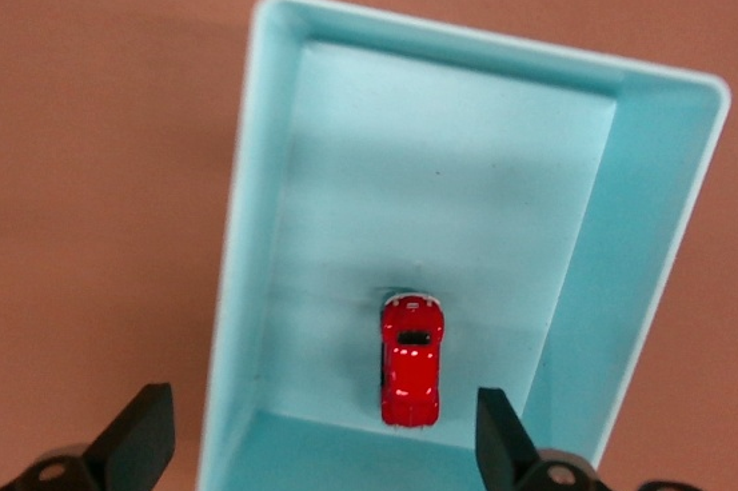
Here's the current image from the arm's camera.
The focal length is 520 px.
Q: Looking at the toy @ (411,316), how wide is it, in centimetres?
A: 4.0 centimetres, roughly.
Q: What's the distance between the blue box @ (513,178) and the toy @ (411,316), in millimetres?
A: Close to 123 millimetres.
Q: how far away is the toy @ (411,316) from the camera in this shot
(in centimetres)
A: 36.5 centimetres or so.
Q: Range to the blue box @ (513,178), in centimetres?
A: Depth: 36.9 centimetres.
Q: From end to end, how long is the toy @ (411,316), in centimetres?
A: Roughly 9.3 centimetres.
